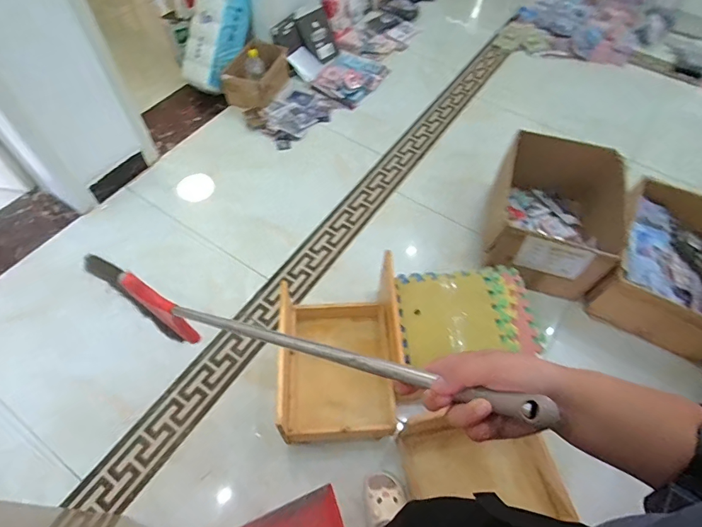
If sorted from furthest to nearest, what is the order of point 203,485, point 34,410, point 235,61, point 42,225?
point 235,61 > point 42,225 > point 34,410 > point 203,485

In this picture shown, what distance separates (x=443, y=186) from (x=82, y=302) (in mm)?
1421

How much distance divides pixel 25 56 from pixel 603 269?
1.833 m

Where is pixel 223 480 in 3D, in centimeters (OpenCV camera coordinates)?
(-34.9, 59.2, 114.9)

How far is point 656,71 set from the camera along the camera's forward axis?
2.129 m

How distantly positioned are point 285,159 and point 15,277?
110.4 cm

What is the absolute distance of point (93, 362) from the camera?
52.53 inches

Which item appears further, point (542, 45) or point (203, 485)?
point (542, 45)

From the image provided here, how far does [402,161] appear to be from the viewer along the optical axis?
73.05 inches

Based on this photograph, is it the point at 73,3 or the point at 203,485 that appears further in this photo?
the point at 73,3

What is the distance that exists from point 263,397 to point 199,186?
1.037 m

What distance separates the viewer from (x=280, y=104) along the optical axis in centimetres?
196.9

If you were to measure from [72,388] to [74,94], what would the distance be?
0.945 m

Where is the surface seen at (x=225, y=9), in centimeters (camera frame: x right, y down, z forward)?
(-53.2, -108.0, 178.9)

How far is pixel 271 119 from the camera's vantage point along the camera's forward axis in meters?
1.918

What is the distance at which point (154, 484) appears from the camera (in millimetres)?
1113

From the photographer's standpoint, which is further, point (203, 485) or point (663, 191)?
point (663, 191)

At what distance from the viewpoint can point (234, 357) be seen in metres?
1.372

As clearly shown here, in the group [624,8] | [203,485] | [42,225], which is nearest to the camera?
[203,485]

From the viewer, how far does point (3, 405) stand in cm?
125.1

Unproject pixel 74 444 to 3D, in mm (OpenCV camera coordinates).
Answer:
(-815, 533, 1237)

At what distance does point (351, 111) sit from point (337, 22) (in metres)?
0.637

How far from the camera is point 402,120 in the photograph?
6.836 feet
